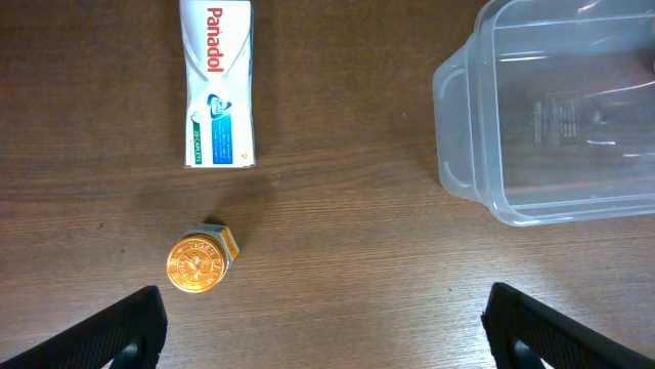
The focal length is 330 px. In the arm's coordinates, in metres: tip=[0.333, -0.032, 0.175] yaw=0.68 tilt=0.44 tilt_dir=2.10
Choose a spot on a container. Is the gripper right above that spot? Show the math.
Container: at (544, 86)
Spot straight below the gripper: (312, 220)
Offset right in the image ≈ 0.205 m
Offset up in the image ≈ 0.118 m
Image right, in the arm's axes = (cos(yaw), sin(yaw)) = (cos(0.68), sin(0.68)) = (0.778, 0.629)
Image up, in the arm's axes = (-sin(yaw), cos(yaw)) = (-0.629, 0.778)
Move = offset right × image right + offset up × image up = 0.205 × (0.778, 0.629) + 0.118 × (-0.629, 0.778) = (0.085, 0.221) m
New position = tip + move = (0.333, -0.032) + (0.085, 0.221) = (0.418, 0.189) m
Length of the move = √(0.085² + 0.221²) = 0.237 m
Lined up (within 0.02 m)? 0.237 ≥ 0.02, so no
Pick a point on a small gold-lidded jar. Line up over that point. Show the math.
Small gold-lidded jar: at (203, 254)
Spot straight below the gripper: (312, 220)
Offset right in the image ≈ -0.074 m
Offset up in the image ≈ -0.017 m
Image right, in the arm's axes = (cos(yaw), sin(yaw)) = (cos(0.68), sin(0.68)) = (0.778, 0.629)
Image up, in the arm's axes = (-sin(yaw), cos(yaw)) = (-0.629, 0.778)
Move = offset right × image right + offset up × image up = -0.074 × (0.778, 0.629) + (-0.017) × (-0.629, 0.778) = (-0.047, -0.060) m
New position = tip + move = (0.333, -0.032) + (-0.047, -0.060) = (0.286, -0.092) m
Length of the move = √((-0.047)² + (-0.060)²) = 0.076 m
Lined up before moving (within 0.02 m)? 0.076 ≥ 0.02, so no
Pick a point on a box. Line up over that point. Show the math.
Box: at (217, 21)
Spot straight below the gripper: (312, 220)
Offset right in the image ≈ -0.070 m
Offset up in the image ≈ 0.147 m
Image right, in the arm's axes = (cos(yaw), sin(yaw)) = (cos(0.68), sin(0.68)) = (0.778, 0.629)
Image up, in the arm's axes = (-sin(yaw), cos(yaw)) = (-0.629, 0.778)
Move = offset right × image right + offset up × image up = -0.070 × (0.778, 0.629) + 0.147 × (-0.629, 0.778) = (-0.147, 0.070) m
New position = tip + move = (0.333, -0.032) + (-0.147, 0.070) = (0.186, 0.038) m
Length of the move = √((-0.147)² + 0.070²) = 0.163 m
Lined up before moving (within 0.02 m)? 0.163 ≥ 0.02, so no
